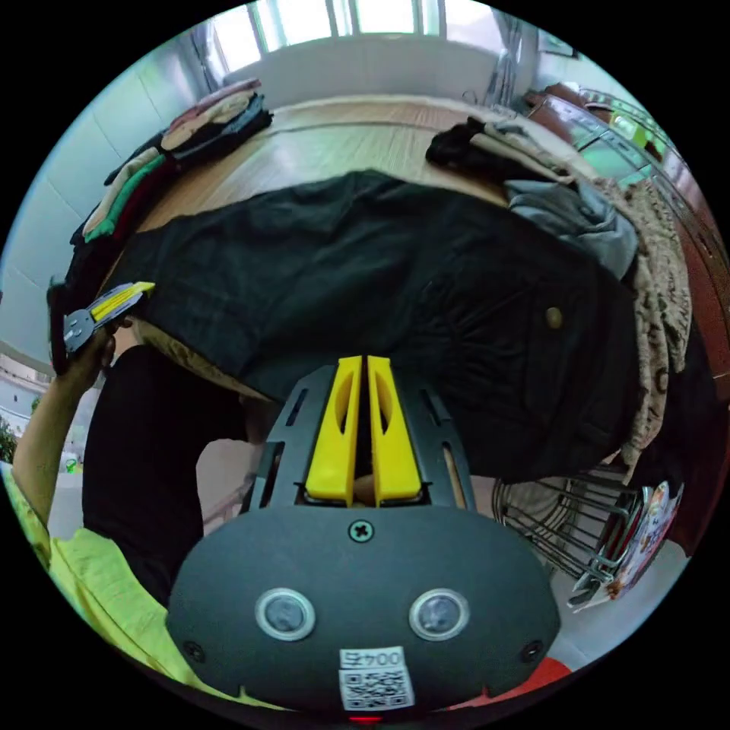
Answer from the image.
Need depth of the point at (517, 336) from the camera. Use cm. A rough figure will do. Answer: 19 cm.
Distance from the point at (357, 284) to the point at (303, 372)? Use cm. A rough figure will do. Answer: 11 cm.
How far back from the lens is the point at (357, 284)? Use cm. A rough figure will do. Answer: 23 cm.
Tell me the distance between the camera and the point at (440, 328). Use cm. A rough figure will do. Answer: 21 cm.
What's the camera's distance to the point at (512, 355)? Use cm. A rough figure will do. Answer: 19 cm.
